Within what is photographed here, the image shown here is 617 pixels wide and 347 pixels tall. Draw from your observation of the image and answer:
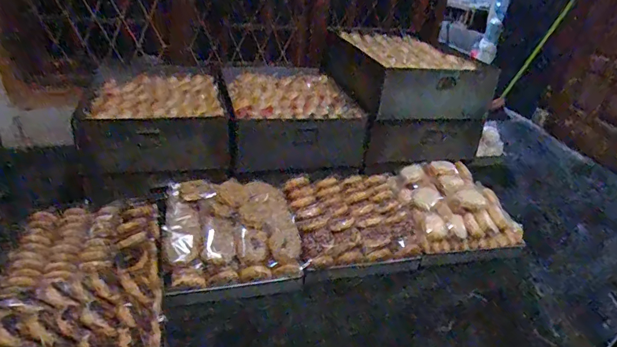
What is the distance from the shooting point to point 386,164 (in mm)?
1668

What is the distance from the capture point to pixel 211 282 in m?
1.223

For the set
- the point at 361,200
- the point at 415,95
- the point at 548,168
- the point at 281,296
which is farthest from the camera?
the point at 548,168

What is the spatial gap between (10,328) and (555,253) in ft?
5.955

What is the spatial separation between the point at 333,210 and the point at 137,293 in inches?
25.52

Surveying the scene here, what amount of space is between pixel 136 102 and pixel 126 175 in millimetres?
329

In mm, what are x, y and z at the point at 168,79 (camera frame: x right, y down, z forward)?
(-650, -436, 1969)

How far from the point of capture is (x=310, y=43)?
1.981 metres

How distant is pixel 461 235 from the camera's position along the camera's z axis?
1.449 metres

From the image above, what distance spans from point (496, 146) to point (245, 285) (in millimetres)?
1607

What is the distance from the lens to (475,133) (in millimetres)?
1846

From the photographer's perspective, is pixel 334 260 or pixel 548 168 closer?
pixel 334 260

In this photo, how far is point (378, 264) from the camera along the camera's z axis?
136.3 centimetres

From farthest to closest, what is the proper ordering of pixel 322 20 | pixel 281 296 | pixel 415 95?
pixel 322 20, pixel 415 95, pixel 281 296

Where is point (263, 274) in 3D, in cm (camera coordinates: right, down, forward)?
(-13.4, 30.0, 125.4)

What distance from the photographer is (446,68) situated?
5.364 feet

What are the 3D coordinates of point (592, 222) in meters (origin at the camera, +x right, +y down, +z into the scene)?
(1.267, 0.219, 1.893)

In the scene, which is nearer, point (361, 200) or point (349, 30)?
point (361, 200)

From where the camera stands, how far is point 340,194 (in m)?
1.500

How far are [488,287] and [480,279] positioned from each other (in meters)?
0.036

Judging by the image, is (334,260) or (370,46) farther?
(370,46)

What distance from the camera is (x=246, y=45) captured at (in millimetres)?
1824

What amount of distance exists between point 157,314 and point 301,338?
0.387 meters
